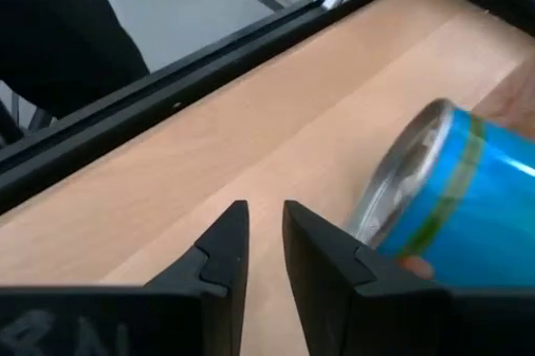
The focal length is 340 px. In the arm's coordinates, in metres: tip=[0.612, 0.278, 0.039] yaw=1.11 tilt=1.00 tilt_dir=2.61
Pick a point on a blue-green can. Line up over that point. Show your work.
Blue-green can: at (467, 188)
Spot straight below the gripper: (250, 261)
Gap right in the picture: about 0.051 m
Gap up in the picture: about -0.001 m
Picture right, in the arm's axes = (cos(yaw), sin(yaw)) = (cos(1.11), sin(1.11)) = (0.445, 0.896)
Picture up, in the arm's axes = (-sin(yaw), cos(yaw)) = (-0.896, 0.445)
Move = gap right * picture right + gap up * picture up = 0.051 * (0.445, 0.896) + (-0.001) * (-0.896, 0.445) = (0.024, 0.045) m
Goal = tip + move = (0.612, 0.278) + (0.024, 0.045) = (0.636, 0.323) m
Distance to move = sqrt(0.024^2 + 0.045^2) = 0.051 m
Lined up before moving (within 0.02 m)? 0.051 >= 0.02, so no
